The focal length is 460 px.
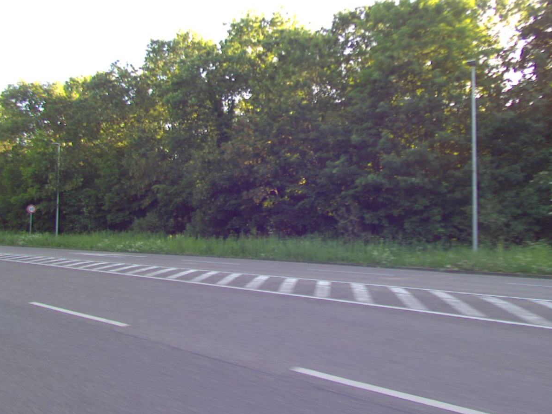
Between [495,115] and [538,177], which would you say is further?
[495,115]

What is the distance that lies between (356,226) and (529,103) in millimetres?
10563

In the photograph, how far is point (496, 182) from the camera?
21.7 metres

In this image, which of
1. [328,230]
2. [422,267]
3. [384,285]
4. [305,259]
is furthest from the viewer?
[328,230]

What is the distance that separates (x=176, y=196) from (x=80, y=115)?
46.4 ft

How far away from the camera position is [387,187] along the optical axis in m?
21.9

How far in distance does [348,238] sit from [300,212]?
3354 millimetres

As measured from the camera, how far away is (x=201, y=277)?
12.1 m

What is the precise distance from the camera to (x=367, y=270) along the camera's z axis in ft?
55.8

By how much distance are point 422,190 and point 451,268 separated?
10.1 meters

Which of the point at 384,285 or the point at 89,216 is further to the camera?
the point at 89,216

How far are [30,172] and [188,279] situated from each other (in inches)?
1402

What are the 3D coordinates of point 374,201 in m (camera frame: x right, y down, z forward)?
(5.59, -0.31, 26.42)

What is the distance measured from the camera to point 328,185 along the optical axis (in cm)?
2460

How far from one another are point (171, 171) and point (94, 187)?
37.1 ft

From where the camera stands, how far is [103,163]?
42.6 metres

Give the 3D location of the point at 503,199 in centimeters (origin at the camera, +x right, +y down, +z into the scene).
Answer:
(1045, -32, 2136)

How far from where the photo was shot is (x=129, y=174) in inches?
1537

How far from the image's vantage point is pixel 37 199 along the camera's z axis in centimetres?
4203

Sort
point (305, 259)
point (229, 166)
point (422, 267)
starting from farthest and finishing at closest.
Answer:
point (229, 166) > point (305, 259) > point (422, 267)

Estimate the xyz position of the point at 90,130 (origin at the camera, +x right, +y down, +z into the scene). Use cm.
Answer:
(-1775, -714, 4434)

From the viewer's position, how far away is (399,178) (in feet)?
76.3
